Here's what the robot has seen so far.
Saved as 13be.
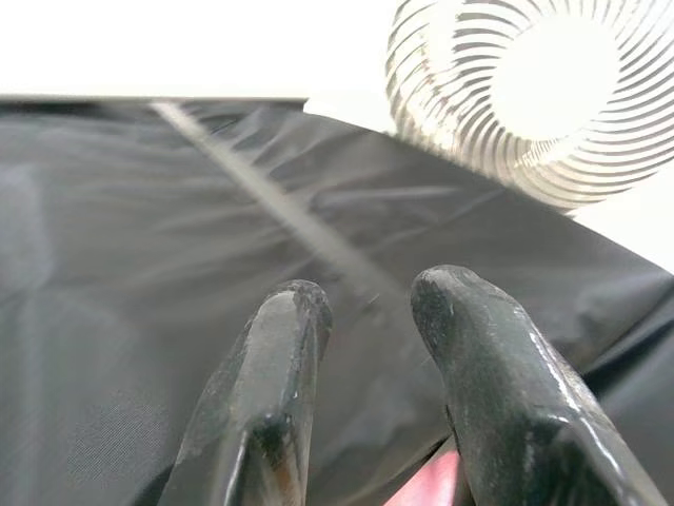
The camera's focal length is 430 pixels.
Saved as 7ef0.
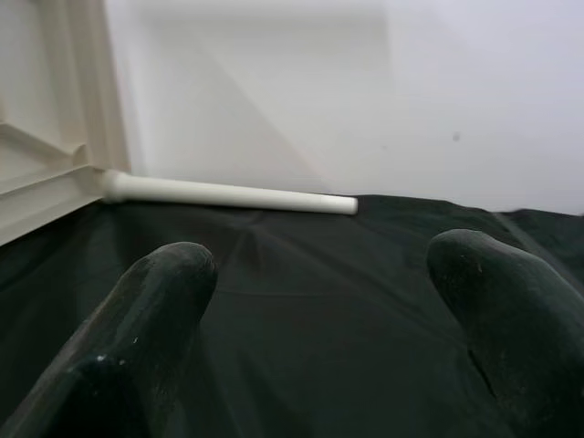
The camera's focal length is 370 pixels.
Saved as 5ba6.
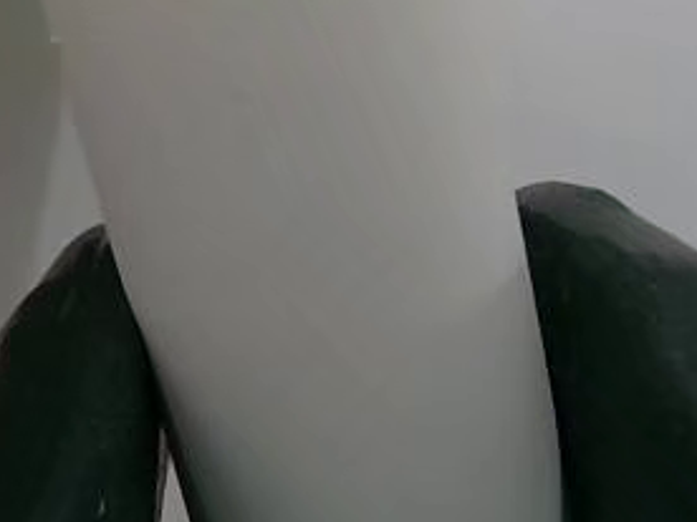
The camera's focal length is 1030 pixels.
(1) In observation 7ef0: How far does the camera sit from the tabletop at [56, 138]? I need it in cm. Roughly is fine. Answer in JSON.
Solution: {"result_cm": 46}
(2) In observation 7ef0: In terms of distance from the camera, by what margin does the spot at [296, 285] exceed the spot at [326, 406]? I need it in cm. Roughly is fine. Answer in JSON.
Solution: {"result_cm": 11}
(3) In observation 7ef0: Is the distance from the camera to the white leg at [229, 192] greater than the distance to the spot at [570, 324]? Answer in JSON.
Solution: {"result": true}
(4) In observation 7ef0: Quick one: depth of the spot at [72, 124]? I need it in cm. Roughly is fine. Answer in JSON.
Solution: {"result_cm": 48}
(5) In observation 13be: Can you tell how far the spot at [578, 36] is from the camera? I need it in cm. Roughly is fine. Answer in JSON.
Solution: {"result_cm": 31}
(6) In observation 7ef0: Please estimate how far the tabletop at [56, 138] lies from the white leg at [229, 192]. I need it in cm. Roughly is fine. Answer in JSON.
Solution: {"result_cm": 24}
